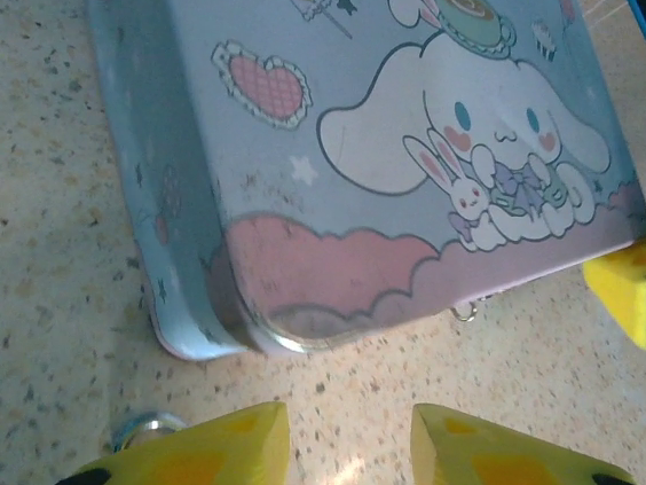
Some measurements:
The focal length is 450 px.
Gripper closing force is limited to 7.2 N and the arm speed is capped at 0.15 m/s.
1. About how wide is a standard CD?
A standard CD is about 12 centimetres across.
2. How far must you still advance to be level with the tin at column 355, row 137?
2.7 centimeters.
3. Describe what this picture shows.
A blue and pink tin decorated with a white long-eared cartoon character sits on a speckled surface, with two yellow gripper fingers at the bottom edge and part of a yellow object at the right.
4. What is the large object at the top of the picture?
A blue and pink cartoon tin
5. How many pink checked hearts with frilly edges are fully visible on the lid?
One
6. Gripper pointing at the tin at column 355, row 137 with under 3.2 centimeters of offset from its axis?
No.
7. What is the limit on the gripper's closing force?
7.2 N
